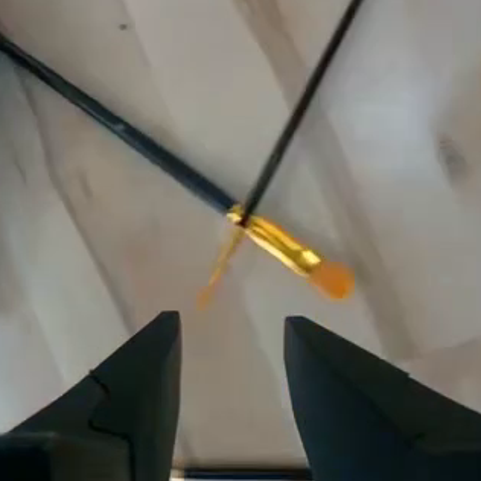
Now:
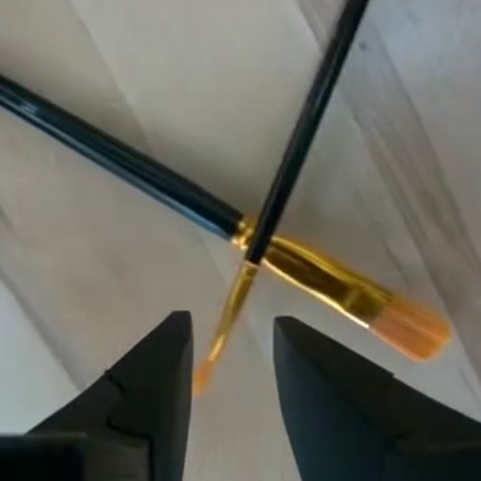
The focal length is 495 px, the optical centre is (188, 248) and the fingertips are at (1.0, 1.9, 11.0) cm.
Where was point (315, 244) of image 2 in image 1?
[278, 224]
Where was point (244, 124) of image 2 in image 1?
[243, 148]
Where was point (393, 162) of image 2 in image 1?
[329, 183]
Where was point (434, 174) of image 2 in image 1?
[351, 191]
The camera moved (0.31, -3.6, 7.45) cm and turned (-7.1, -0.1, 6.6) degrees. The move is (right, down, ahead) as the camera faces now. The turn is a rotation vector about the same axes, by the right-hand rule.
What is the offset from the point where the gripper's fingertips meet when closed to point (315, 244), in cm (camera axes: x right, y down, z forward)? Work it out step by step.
Same point in image 1: (278, 224)
Lens distortion: small
Corrected for the turn = (278, 224) rotated by (7.1, 0.1, -6.6) degrees = (273, 151)
Disparity in y = 151 − 244 = -93 px
Pixels from centre = 151 − 248 = -97 px
Depth = (focal length × move down − pixels from centre × move ahead) ÷ disparity = (495 × (-3.6) − (-97) × 7.45) ÷ (-93) = (-1782 − (-722.65)) ÷ (-93) = -1059.35 ÷ (-93) = 11.4 cm
Right of the camera = (x − centre x) × depth ÷ focal length = (315 − 188) × 11.4 ÷ 495 = 2.9 cm
Down from the camera = (y − centre y) × depth ÷ focal length = (244 − 248) × 11.4 ÷ 495 = -0.1 cm
Offset = (right, down, depth) − fingertips = (2.9, -0.1, 11.4) − (1.0, 1.9, 11.0) = (1.9, -2.0, 0.4) cm
Between the fingers? maybe
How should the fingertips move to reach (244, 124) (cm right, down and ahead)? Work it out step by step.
Same point in image 1: (243, 148)
Lens distortion: small
Corrected for the turn = (243, 148) rotated by (7.1, 0.1, -6.6) degrees = (230, 76)
Disparity in y = 76 − 124 = -48 px
Pixels from centre = 76 − 248 = -172 px
Depth = (focal length × move down − pixels from centre × move ahead) ÷ disparity = (495 × (-3.6) − (-172) × 7.45) ÷ (-48) = (-1782 − (-1281.4)) ÷ (-48) = -500.6 ÷ (-48) = 10.4 cm
Right of the camera = (x − centre x) × depth ÷ focal length = (244 − 188) × 10.4 ÷ 495 = 1.2 cm
Down from the camera = (y − centre y) × depth ÷ focal length = (124 − 248) × 10.4 ÷ 495 = -2.6 cm
Offset = (right, down, depth) − fingertips = (1.2, -2.6, 10.4) − (1.0, 1.9, 11.0) = (0.2, -4.5, -0.6) cm
Between the fingers? no
